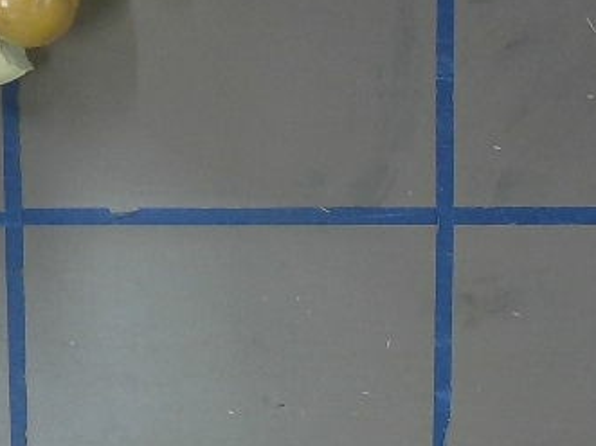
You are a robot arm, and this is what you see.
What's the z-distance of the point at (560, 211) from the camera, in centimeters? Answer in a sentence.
The camera is separated from the point at (560, 211) by 46.4 cm.

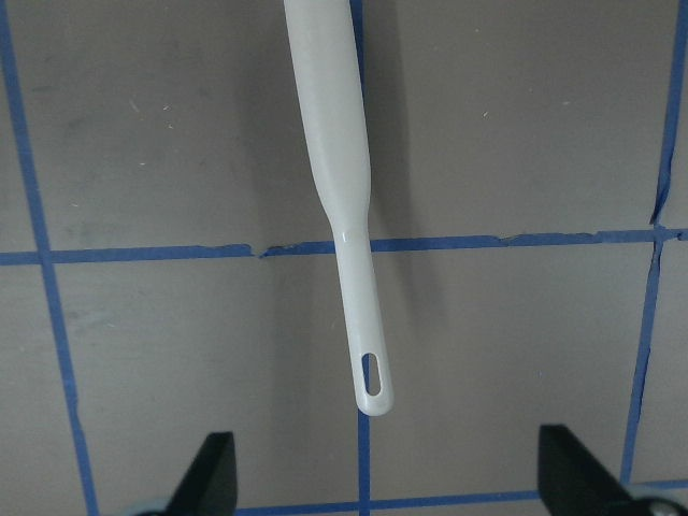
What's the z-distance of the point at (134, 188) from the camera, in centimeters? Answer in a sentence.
The camera is separated from the point at (134, 188) by 36.2 cm.

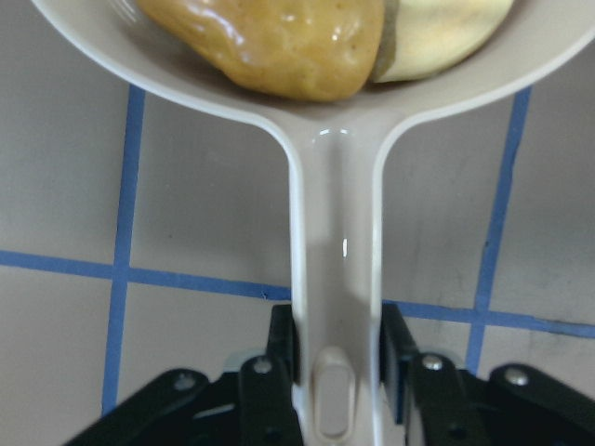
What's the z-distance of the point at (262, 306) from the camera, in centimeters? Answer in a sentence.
The camera is separated from the point at (262, 306) by 28.4 cm.

